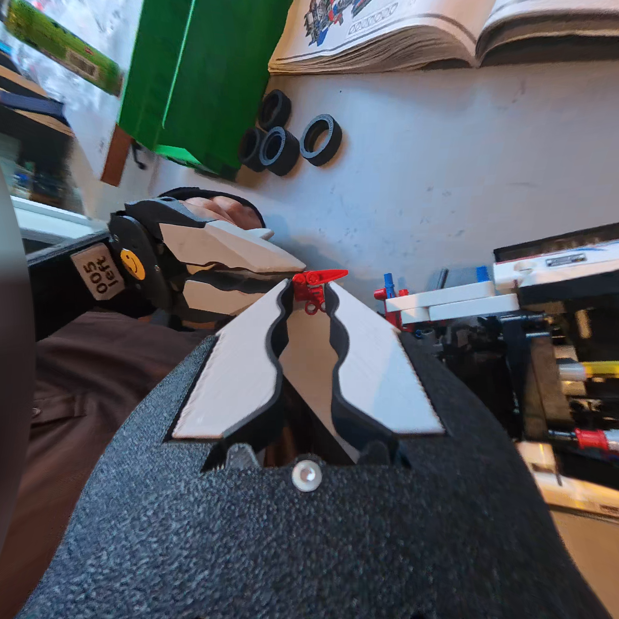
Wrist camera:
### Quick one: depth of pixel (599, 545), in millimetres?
about 128 millimetres

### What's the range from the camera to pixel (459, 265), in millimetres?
about 178 millimetres

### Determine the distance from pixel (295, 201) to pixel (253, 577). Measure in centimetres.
about 29.4 centimetres

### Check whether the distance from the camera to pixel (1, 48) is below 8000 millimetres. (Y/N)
Y

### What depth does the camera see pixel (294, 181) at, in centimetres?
about 28.9 centimetres

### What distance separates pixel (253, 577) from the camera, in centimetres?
about 4.0 centimetres

